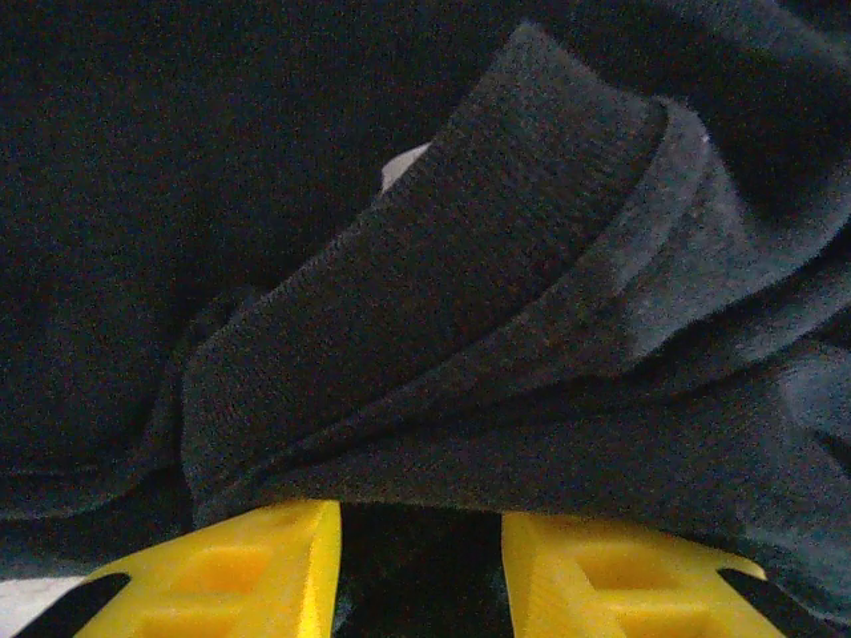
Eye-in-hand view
Which side of the fingers is the black cloth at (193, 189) on, and how far over?
A) left by 4.5 cm B) right by 4.5 cm
Answer:
A
I need the approach-axis distance from the fingertips to the black cloth.
A) 2.2 cm B) 3.5 cm
Answer:
B
